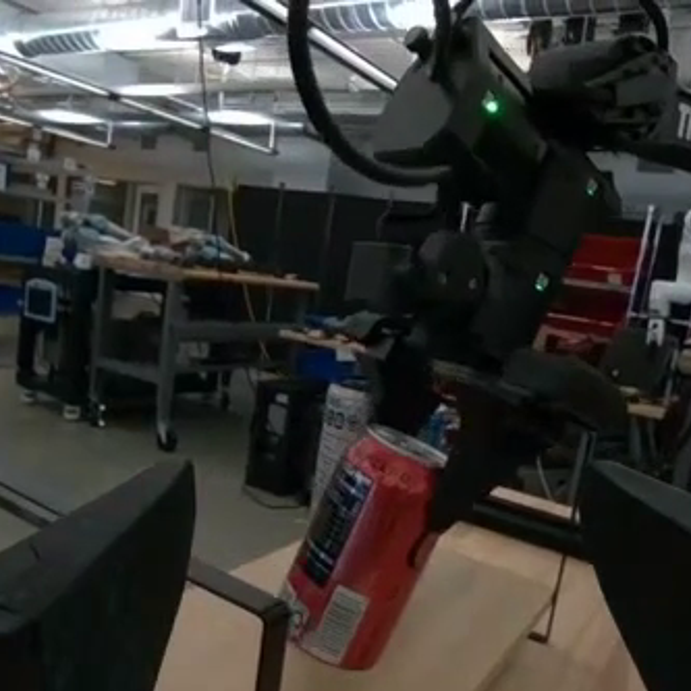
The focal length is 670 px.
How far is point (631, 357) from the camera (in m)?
2.91
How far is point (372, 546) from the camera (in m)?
0.33
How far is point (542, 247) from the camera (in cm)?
34.0
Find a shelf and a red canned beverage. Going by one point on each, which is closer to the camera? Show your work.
Shelf: pixel (494, 636), depth ≈ 45.9 cm
Red canned beverage: pixel (366, 544), depth ≈ 33.5 cm
Depths: 33.5 < 45.9
Closer: red canned beverage
